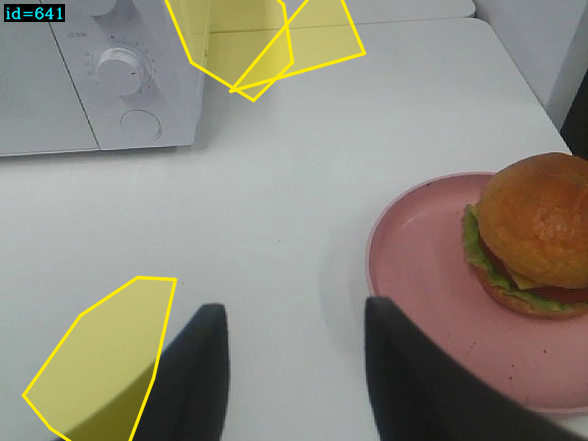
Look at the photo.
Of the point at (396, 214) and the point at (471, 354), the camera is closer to the point at (471, 354).
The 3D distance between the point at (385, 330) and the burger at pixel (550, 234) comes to twenty-nine centimetres.
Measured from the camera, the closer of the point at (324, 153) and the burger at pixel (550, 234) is the burger at pixel (550, 234).
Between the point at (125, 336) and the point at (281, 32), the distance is forty-three centimetres.
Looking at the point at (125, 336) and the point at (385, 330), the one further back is the point at (125, 336).
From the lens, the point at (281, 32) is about sixty-six centimetres away.
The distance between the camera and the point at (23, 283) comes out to forty-three centimetres.
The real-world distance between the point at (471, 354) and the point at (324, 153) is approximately twenty-three centimetres.
